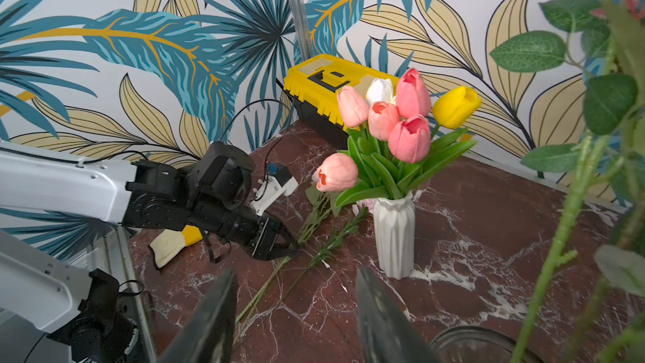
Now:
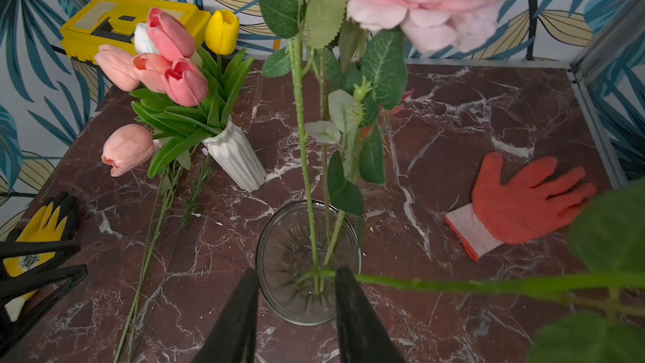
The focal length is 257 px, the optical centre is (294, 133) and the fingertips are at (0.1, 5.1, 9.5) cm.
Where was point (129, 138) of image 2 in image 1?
[343, 164]
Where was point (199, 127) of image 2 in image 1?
[387, 184]
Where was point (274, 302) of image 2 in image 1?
out of view
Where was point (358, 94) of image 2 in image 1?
out of view
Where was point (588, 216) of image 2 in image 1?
out of view
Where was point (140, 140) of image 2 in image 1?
[351, 170]
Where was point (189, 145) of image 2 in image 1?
[369, 195]
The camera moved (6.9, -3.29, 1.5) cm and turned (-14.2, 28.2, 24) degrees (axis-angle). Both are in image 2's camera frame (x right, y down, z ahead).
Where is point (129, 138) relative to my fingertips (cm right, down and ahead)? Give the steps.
Match in image 1: (343, 164)
Lens distortion: small
Without the rotation = (343, 164) rotated by (14.2, -28.2, -24) degrees = (211, 105)
Shift in x = 211 − 129 = 82 px
Pixels from centre = 211 − 294 = -83 px
Depth = (focal length × move right − pixels from centre × move ahead) / shift = (257 × 6.9 − (-83) × 1.5) / 82 = (1773.3 − (-124.5)) / 82 = 1897.8 / 82 = 23.1 cm
Right of the camera = (x − centre x) × depth / focal length = (129 − 294) × 23.1 / 257 = -14.8 cm
Down from the camera = (y − centre y) × depth / focal length = (138 − 133) × 23.1 / 257 = 0.4 cm
Offset = (right, down, depth) − fingertips = (-14.8, 0.4, 23.1) − (0.1, 5.1, 9.5) = (-14.9, -4.7, 13.6) cm
If I closed now, would that point be between the fingertips? no
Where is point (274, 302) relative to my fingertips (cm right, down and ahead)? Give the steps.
Match in image 1: out of view, so can't triangulate
Depth by eye ≈ 22.3 cm
Right of the camera ≈ -1.8 cm
Down from the camera ≈ 13.7 cm
Offset = (right, down, depth) − fingertips = (-1.8, 13.7, 22.3) − (0.1, 5.1, 9.5) = (-1.9, 8.6, 12.8) cm
If I closed now, would that point be between the fingertips? no
